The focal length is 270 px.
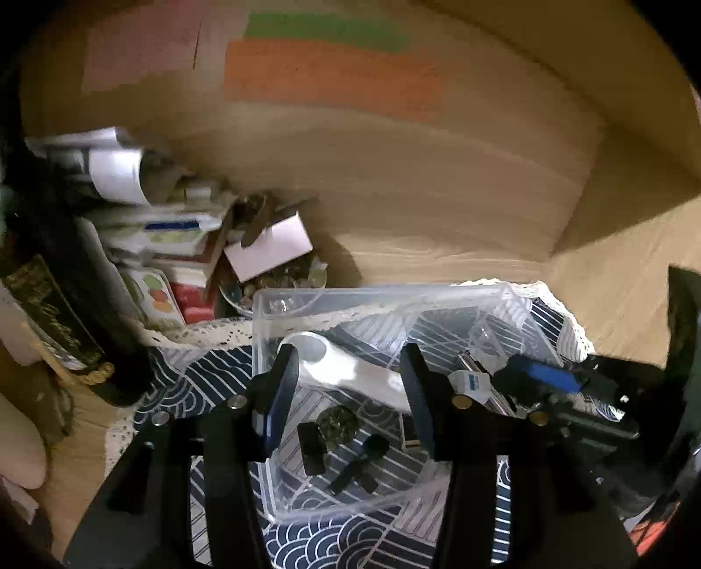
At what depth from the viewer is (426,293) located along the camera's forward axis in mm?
235

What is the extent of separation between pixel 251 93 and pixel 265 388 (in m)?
0.235

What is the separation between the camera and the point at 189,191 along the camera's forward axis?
0.189 meters

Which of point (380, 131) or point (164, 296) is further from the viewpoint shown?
point (380, 131)

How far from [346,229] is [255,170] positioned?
0.122 metres

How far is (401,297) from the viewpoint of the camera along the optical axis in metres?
0.229

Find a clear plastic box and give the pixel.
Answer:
(491, 293)

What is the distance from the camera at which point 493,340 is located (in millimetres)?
273

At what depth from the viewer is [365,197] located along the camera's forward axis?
0.280m

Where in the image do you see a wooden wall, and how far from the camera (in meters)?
[416,184], 0.277 meters

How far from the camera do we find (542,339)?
0.675 ft

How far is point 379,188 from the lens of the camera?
275 mm

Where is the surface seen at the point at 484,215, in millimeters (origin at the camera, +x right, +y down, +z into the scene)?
(178, -89, 318)

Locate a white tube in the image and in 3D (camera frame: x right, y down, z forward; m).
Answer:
(351, 372), at (0.001, 0.069, 0.199)

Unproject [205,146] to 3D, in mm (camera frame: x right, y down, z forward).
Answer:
(-138, -130, 207)

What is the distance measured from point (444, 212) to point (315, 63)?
0.222 meters

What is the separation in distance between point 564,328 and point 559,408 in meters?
0.287

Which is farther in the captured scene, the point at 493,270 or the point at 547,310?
the point at 493,270

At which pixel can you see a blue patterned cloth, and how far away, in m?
(210, 377), 0.195 m

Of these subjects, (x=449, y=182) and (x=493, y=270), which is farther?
(x=493, y=270)

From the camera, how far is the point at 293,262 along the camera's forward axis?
256mm
